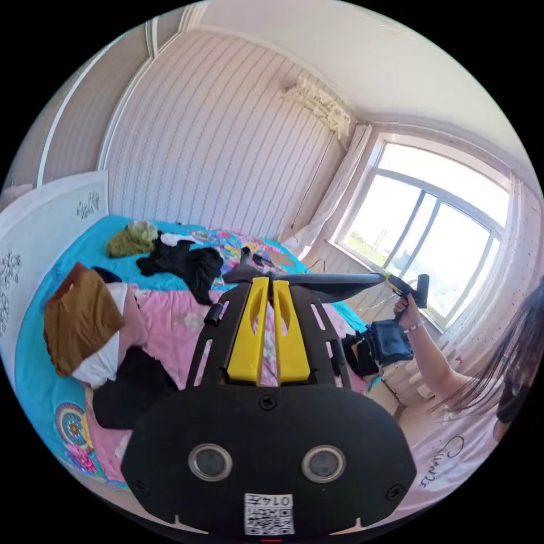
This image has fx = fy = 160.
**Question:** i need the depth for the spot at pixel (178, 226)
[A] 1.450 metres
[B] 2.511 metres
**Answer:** A

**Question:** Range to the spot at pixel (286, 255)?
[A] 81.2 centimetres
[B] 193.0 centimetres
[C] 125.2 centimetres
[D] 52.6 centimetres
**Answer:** B

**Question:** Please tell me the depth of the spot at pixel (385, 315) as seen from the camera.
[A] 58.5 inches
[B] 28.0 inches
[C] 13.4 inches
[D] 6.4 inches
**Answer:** A

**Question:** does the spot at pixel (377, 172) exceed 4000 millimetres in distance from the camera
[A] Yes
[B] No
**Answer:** B

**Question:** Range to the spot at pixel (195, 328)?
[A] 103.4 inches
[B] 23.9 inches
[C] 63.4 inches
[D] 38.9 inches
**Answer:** B

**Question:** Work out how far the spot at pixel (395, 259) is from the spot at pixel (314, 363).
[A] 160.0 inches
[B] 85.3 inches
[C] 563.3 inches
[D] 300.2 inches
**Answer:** B

